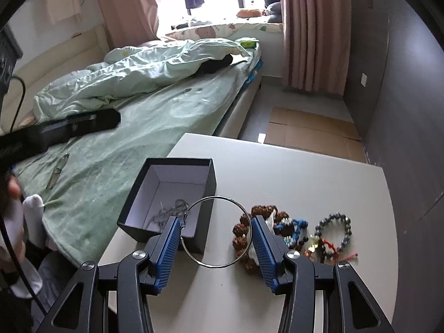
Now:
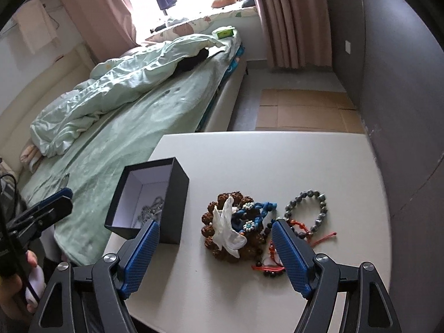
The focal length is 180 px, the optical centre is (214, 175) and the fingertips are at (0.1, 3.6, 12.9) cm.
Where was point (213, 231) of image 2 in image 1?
[246, 244]
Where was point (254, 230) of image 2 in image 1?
[292, 246]
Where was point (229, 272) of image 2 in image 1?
[259, 288]
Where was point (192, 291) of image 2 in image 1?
[216, 307]
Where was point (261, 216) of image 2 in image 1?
[297, 233]
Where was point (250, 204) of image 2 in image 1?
[288, 220]
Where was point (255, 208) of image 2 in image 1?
[293, 224]
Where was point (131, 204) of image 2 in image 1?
[145, 202]
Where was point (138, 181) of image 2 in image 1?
[156, 177]
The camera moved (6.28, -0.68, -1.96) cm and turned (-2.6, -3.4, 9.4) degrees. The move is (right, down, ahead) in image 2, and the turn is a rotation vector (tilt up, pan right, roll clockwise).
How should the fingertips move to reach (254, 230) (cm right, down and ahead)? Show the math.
Same point in image 1: (292, 246)
Lens distortion: too large to triangulate
Depth by eye ≈ 19.2 cm
Right of the camera ≈ 4.5 cm
Down from the camera ≈ 6.3 cm
Offset = (right, down, depth) - fingertips = (4.5, 6.3, 19.2) - (0.1, 3.6, 12.9) = (4.4, 2.7, 6.3) cm
Between the fingers? no
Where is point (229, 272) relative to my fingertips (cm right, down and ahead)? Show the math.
Same point in image 1: (259, 288)
Lens distortion: too large to triangulate
Depth by eye ≈ 19.1 cm
Right of the camera ≈ 1.8 cm
Down from the camera ≈ 11.6 cm
Offset = (right, down, depth) - fingertips = (1.8, 11.6, 19.1) - (0.1, 3.6, 12.9) = (1.7, 8.0, 6.2) cm
Between the fingers? no
